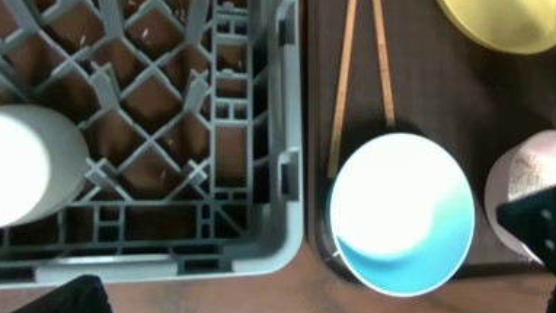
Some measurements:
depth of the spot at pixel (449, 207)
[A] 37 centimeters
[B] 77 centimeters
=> A
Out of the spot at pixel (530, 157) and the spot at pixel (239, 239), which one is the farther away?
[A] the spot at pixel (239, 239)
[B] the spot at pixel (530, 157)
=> B
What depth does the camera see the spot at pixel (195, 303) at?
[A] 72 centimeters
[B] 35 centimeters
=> B
